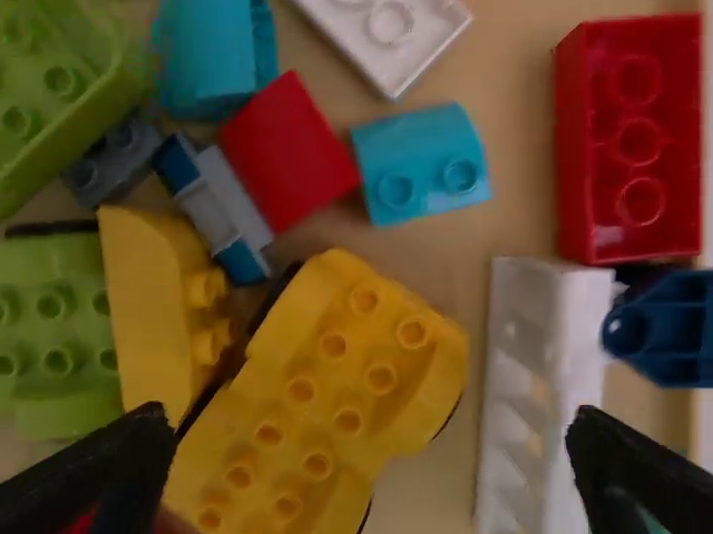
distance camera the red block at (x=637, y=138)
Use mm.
Roughly 118mm.
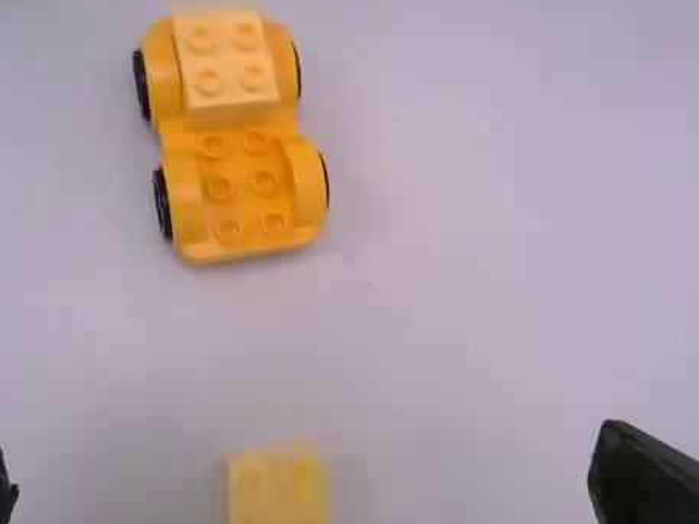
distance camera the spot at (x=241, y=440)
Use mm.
Roughly 213mm.
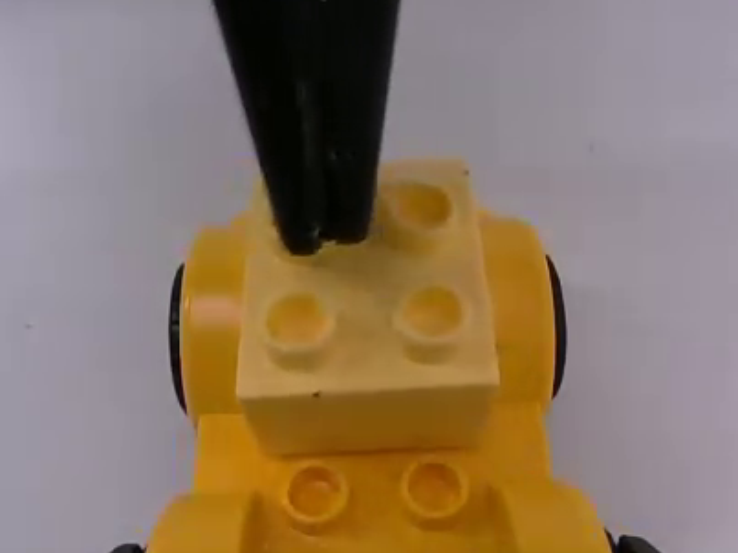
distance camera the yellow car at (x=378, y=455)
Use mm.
Roughly 93mm.
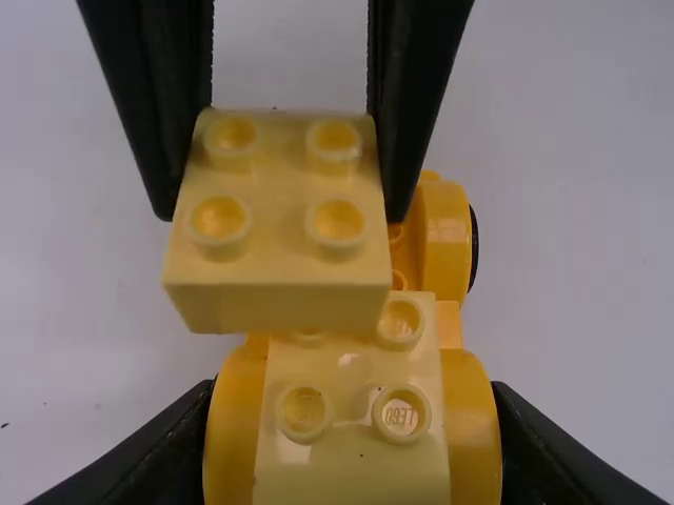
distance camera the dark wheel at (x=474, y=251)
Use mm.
Roughly 103mm.
